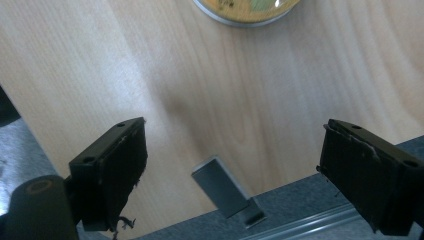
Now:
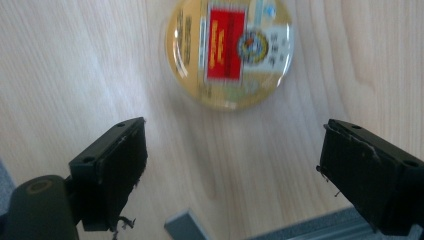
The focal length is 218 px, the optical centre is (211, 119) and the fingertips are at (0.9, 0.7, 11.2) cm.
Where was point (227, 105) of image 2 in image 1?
[251, 16]
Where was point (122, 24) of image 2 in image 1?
out of view
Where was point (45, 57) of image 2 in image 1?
out of view
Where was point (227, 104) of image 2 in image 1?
[252, 15]
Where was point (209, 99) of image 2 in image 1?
[231, 9]
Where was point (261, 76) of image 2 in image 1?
out of view
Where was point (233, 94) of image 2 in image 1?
[258, 4]
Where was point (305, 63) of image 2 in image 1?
out of view
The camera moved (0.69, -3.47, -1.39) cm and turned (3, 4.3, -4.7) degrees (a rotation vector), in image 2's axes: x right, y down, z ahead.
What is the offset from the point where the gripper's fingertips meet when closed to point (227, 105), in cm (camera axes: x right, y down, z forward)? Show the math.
In image 1: (251, 16)
Lens distortion: small
Corrected for the turn = (251, 16) rotated by (-3, -4.3, 4.7) degrees = (241, 34)
Disparity in y = 34 - 105 = -71 px
Pixels from centre = 34 - 119 = -85 px
Depth = (focal length * move down - pixels from centre * move ahead) / disparity = (218 * (-3.47) - (-85) * (-1.39)) / (-71) = (-756.46 - 118.15) / (-71) = -874.61 / (-71) = 12.3 cm
Right of the camera = (x - centre x) * depth / focal length = (227 - 211) * 12.3 / 218 = 0.9 cm
Down from the camera = (y - centre y) * depth / focal length = (105 - 119) * 12.3 / 218 = -0.8 cm
Offset = (right, down, depth) - fingertips = (0.9, -0.8, 12.3) - (0.9, 0.7, 11.2) = (0.0, -1.5, 1.1) cm
Between the fingers? maybe
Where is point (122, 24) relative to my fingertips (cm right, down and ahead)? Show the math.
In image 1: out of view, so can't triangulate
Depth by eye: about 12.9 cm
Right of the camera = (x - centre x) * depth / focal length = (122 - 211) * 12.9 / 218 = -5.3 cm
Down from the camera = (y - centre y) * depth / focal length = (24 - 119) * 12.9 / 218 = -5.6 cm
Offset = (right, down, depth) - fingertips = (-5.3, -5.6, 12.9) - (0.9, 0.7, 11.2) = (-6.2, -6.3, 1.7) cm
Between the fingers? no
